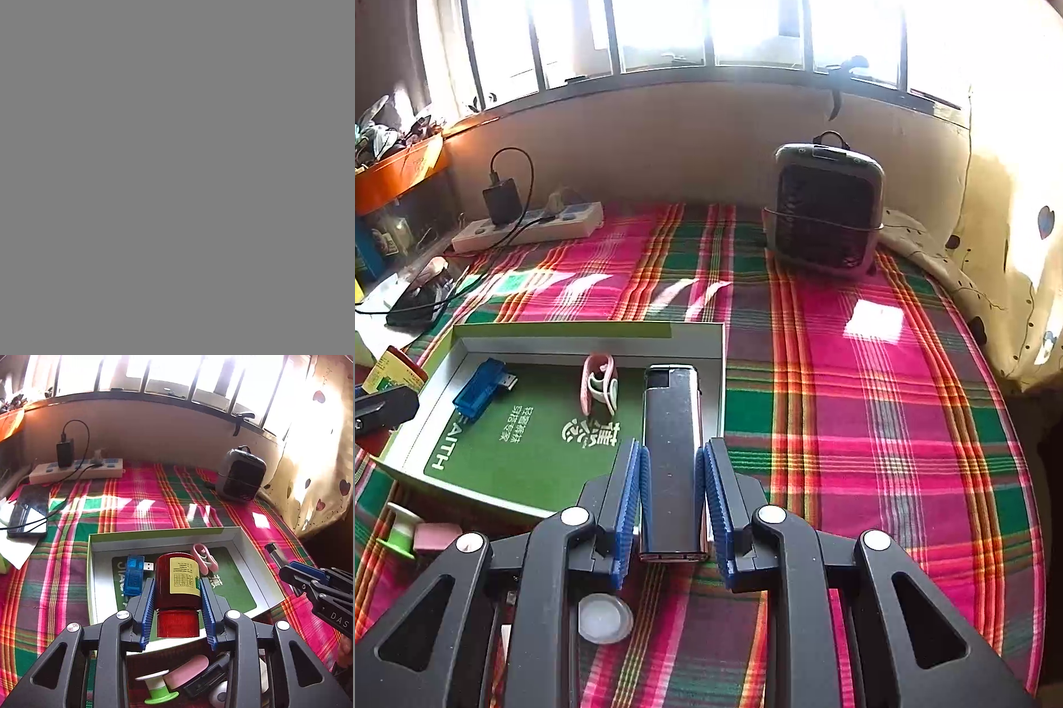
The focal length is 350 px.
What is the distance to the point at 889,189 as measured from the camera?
1.445 feet

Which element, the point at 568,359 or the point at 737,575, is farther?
the point at 568,359

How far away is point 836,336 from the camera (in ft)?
0.948

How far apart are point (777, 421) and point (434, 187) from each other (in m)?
0.728

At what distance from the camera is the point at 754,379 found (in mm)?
255

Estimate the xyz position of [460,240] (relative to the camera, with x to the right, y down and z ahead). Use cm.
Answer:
(-39.2, -18.8, 43.4)

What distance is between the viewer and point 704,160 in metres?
0.466

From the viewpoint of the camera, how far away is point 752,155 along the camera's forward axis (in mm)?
451

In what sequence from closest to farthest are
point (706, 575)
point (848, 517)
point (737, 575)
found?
1. point (737, 575)
2. point (706, 575)
3. point (848, 517)

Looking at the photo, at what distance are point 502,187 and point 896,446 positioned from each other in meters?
0.569

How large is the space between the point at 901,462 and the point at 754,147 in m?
0.446

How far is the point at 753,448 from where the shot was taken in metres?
0.214

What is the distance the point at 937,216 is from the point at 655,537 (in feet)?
1.863

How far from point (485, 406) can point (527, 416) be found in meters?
0.041

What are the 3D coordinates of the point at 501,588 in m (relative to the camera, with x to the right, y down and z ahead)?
(-0.045, 0.054, 0.055)

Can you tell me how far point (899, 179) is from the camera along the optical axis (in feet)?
1.392

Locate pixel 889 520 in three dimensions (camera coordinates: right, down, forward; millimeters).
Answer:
(112, 98, 173)

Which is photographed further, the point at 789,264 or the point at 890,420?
the point at 789,264

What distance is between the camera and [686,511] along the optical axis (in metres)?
0.108

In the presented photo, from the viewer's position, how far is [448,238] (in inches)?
20.54

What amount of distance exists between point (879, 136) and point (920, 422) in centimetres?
40.7

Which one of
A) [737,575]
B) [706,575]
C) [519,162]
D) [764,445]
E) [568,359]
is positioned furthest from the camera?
[519,162]

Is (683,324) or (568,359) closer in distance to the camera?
(683,324)
